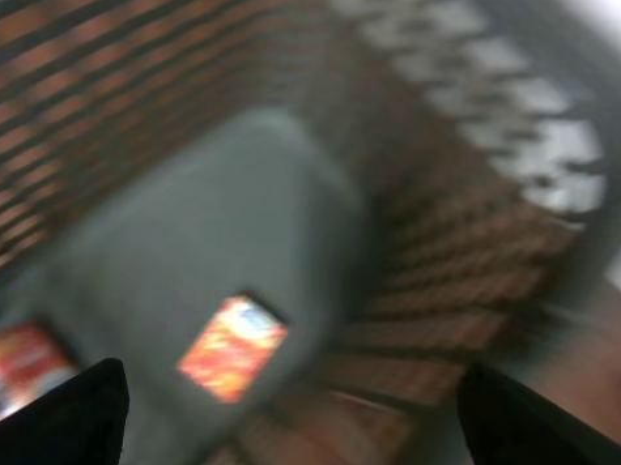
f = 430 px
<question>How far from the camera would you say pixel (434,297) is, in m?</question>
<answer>0.305 m.</answer>
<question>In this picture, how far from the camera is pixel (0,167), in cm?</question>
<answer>Maybe 25.5 cm.</answer>
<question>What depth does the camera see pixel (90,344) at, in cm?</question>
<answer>Depth: 34.0 cm.</answer>
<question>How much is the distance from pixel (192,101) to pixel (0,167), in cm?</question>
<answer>Roughly 15.1 cm in a straight line.</answer>
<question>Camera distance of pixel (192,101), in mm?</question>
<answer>About 349 mm.</answer>
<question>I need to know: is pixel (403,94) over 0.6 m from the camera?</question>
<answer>nope</answer>
